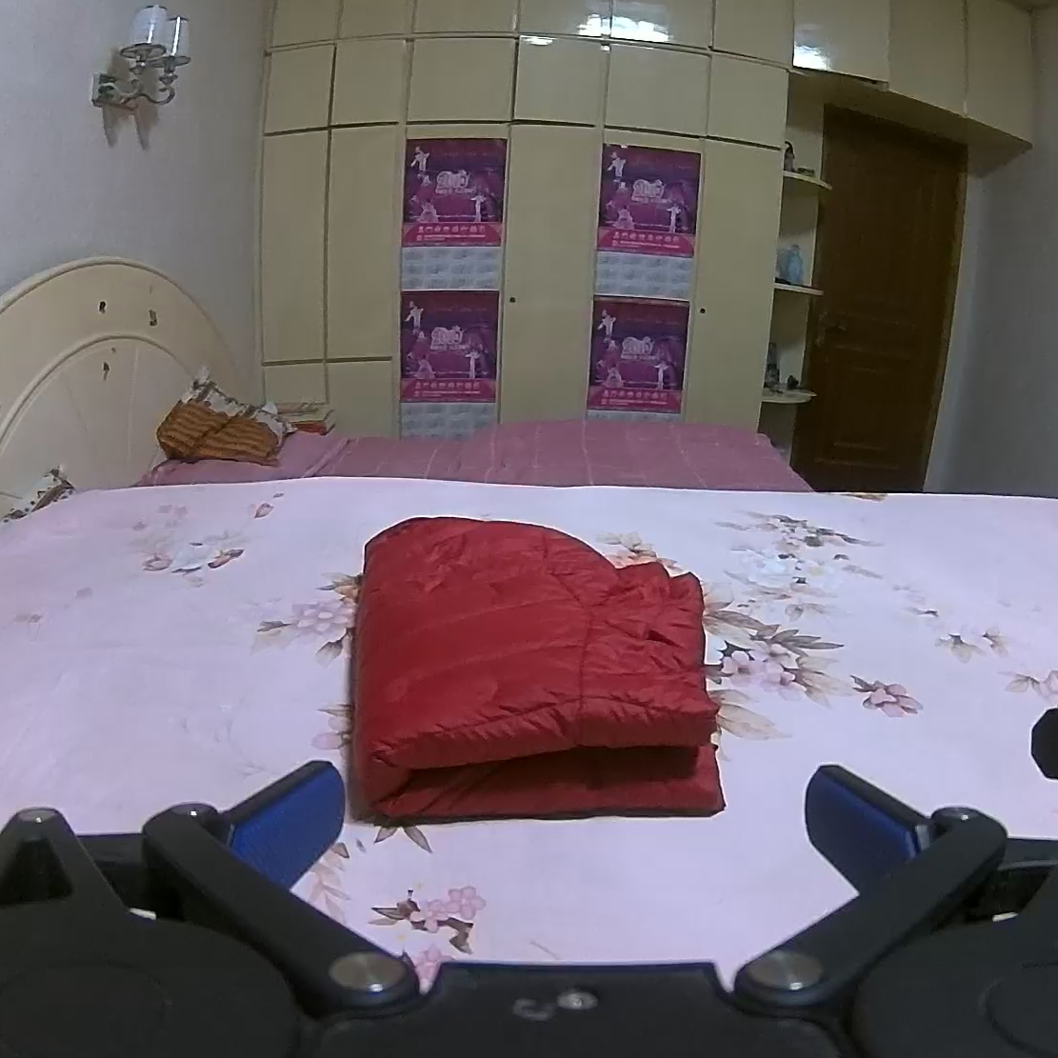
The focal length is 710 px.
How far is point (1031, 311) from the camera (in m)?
2.587
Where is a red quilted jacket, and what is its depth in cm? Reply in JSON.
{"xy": [524, 678], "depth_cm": 37.7}
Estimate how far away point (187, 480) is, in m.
1.655
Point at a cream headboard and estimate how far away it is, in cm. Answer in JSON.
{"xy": [69, 373], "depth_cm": 121.2}
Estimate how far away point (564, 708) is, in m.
0.358
